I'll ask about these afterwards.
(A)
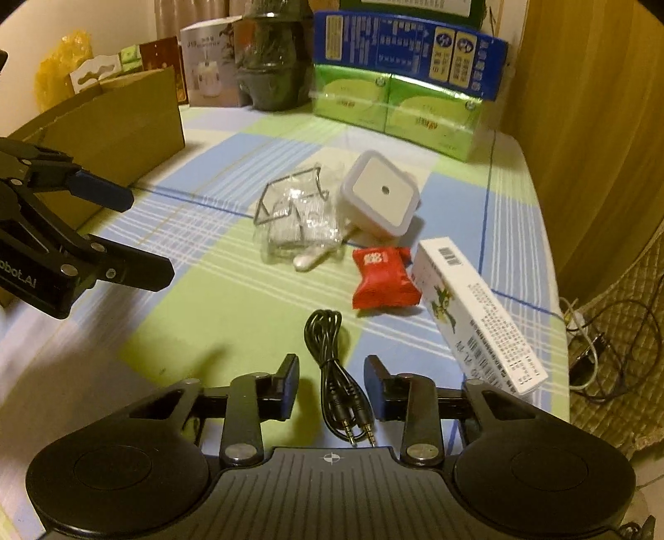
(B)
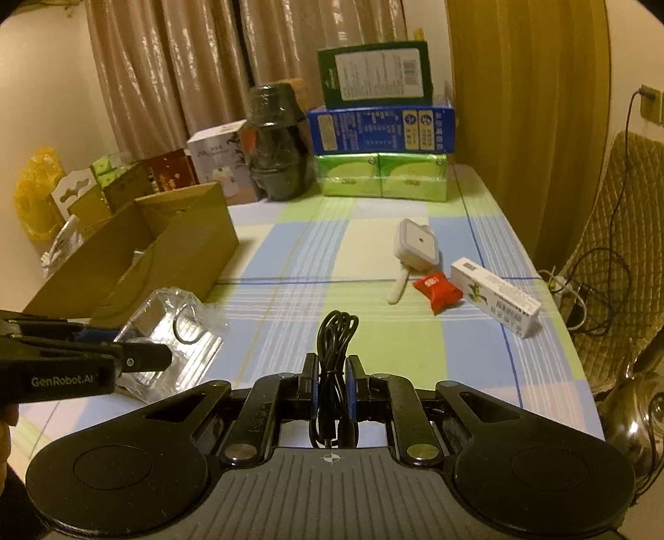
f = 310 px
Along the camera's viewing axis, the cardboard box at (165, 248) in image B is 350 mm out.
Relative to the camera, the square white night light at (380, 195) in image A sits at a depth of 240 mm.
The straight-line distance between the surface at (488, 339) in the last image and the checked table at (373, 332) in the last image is 134 mm.
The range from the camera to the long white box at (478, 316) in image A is 169 mm.
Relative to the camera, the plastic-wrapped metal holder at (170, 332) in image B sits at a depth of 197 mm.
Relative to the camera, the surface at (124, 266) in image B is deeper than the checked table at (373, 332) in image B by 140 mm.
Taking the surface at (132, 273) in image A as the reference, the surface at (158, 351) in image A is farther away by 60 mm.
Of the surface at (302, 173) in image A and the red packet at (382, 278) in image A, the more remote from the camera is the surface at (302, 173) in image A.
